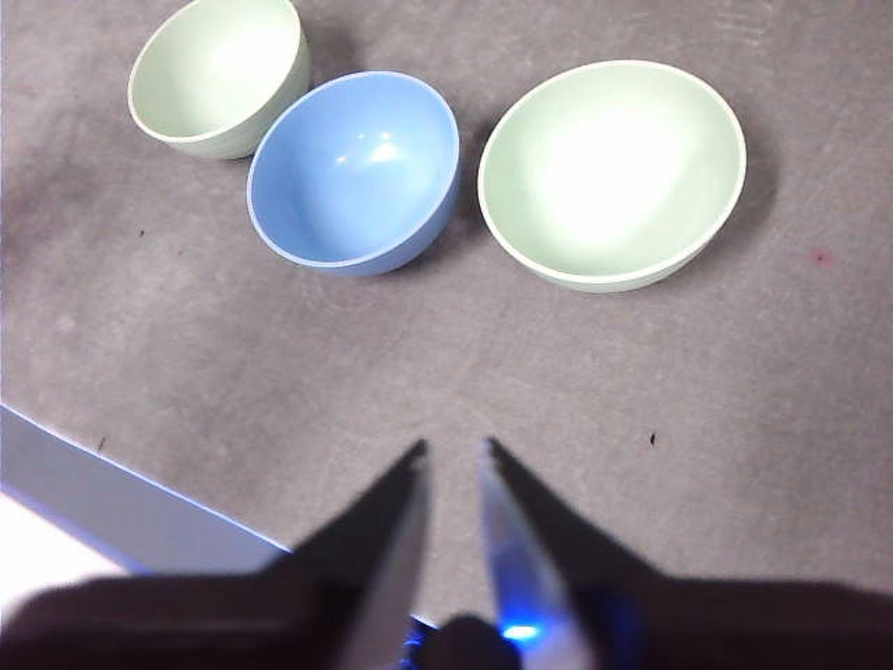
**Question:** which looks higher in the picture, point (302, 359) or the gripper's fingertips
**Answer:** point (302, 359)

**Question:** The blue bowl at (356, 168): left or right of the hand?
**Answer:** left

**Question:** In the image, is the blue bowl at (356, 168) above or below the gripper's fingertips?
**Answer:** above

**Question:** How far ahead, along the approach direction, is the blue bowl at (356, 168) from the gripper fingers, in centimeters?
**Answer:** 33.1

